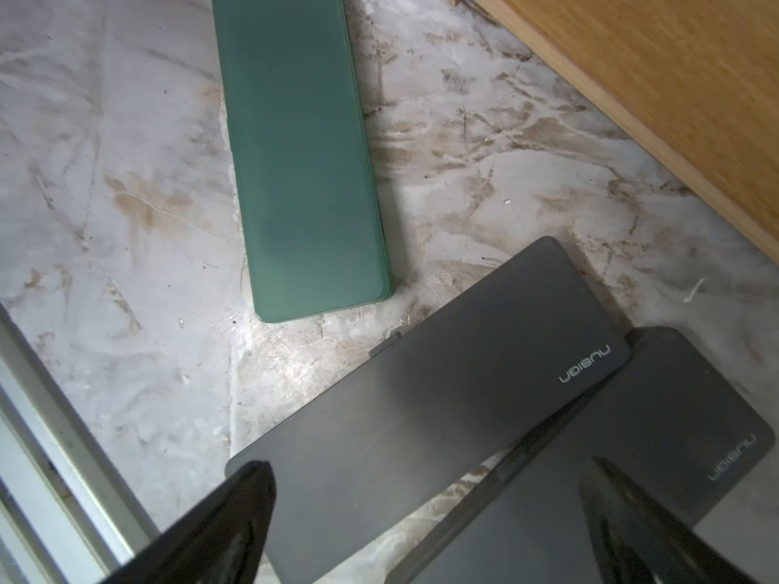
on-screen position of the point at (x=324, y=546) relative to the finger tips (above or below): below
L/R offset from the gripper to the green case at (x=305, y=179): 7 cm left
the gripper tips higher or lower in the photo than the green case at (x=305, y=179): lower
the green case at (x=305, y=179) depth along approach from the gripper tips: 12 cm
